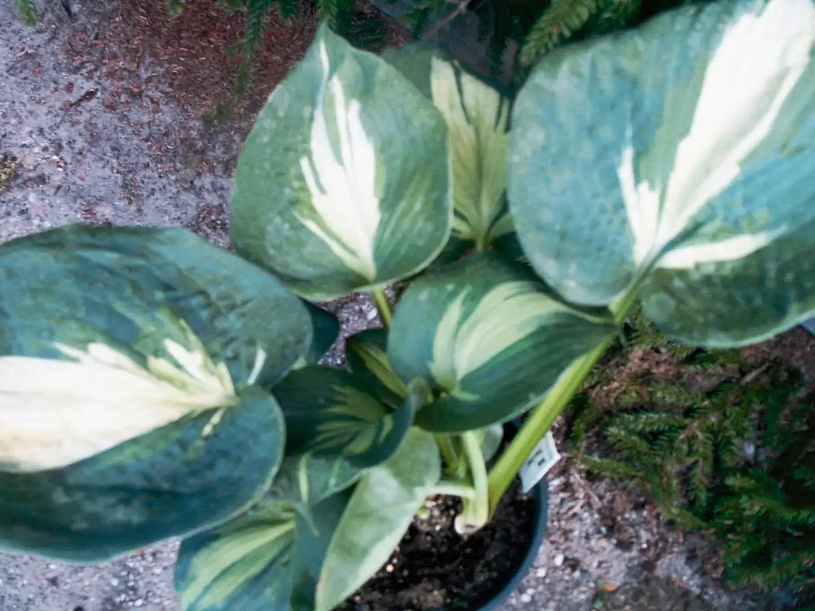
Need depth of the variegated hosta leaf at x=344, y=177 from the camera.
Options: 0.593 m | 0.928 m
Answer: 0.593 m
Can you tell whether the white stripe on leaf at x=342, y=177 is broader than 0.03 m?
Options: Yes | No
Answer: Yes
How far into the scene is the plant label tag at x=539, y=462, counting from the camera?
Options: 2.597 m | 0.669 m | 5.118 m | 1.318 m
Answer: 0.669 m
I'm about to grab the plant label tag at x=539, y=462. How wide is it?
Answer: 0.017 m.
